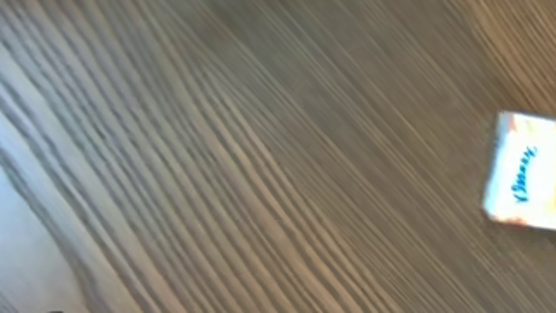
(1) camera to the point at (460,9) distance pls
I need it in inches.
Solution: Close to 10.9 inches.
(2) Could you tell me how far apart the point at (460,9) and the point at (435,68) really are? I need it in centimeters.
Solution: Looks like 3.3 centimeters.
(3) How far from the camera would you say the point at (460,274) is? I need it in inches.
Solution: It's 11.1 inches away.
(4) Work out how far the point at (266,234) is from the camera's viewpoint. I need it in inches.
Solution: Estimated at 11.4 inches.
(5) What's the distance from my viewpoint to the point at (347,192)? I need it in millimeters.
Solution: 286 millimeters.
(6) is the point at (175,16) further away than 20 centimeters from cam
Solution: yes
